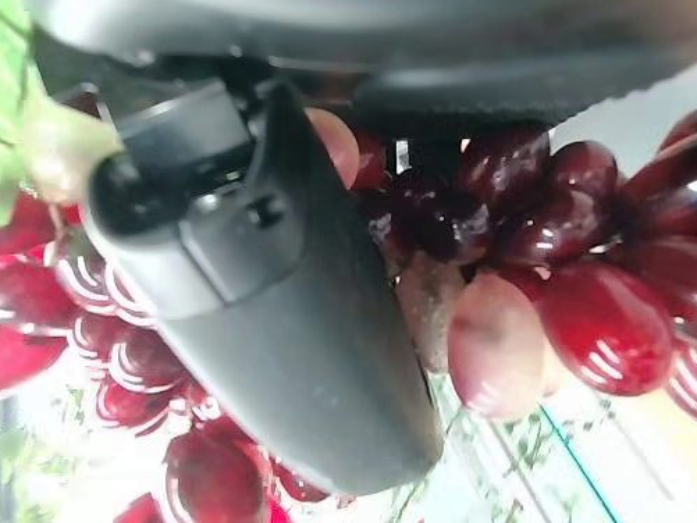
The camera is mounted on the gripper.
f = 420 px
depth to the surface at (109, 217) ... 0.055 metres
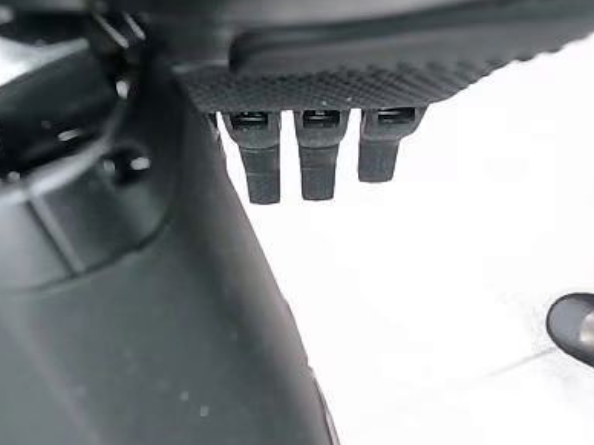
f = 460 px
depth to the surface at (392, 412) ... 0.504 metres
